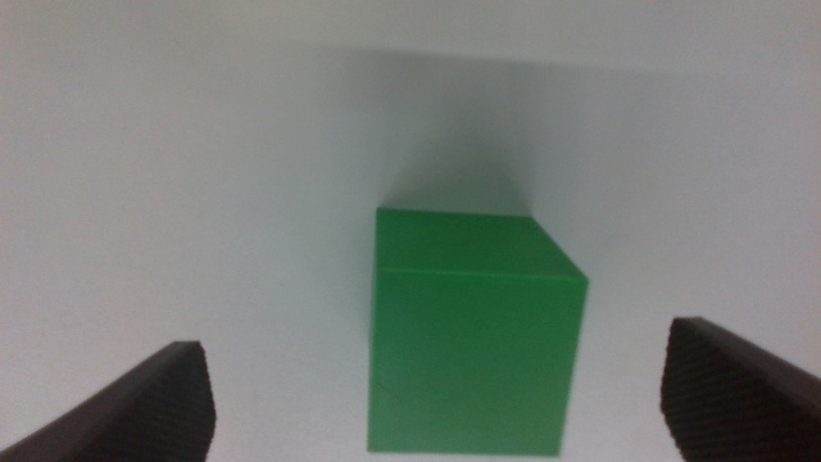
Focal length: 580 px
The lateral offset of the green cube near (471,333) from the gripper fingertips is 1 centimeter to the right.
